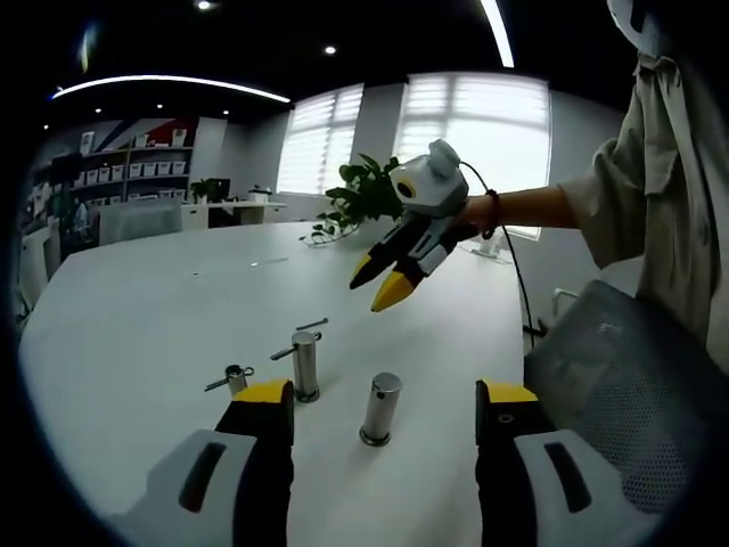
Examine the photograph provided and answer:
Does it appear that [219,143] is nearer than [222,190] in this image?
No

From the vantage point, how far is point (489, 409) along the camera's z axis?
0.256 ft

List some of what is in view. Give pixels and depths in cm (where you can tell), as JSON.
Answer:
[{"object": "mesh chair", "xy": [615, 365]}, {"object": "bare pin", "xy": [382, 407], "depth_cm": 14.5}]

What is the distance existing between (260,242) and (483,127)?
2427 mm

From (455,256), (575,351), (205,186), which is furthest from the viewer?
(205,186)

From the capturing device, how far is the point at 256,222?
117.94 inches

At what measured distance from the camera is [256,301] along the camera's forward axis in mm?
352

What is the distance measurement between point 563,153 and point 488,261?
1.796m

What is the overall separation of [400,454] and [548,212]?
317mm

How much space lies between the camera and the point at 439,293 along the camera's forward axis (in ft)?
1.728

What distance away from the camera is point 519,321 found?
0.432 metres

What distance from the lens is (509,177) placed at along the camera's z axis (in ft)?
6.520

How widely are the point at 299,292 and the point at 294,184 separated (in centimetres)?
381.3

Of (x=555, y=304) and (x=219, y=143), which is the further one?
(x=219, y=143)

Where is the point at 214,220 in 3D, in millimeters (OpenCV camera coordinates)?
(-2481, -861, 2909)

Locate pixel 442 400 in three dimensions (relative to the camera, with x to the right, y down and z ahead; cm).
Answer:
(6.3, 12.4, 21.7)

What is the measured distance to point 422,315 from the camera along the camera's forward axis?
0.409m

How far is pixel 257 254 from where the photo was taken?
1.982ft
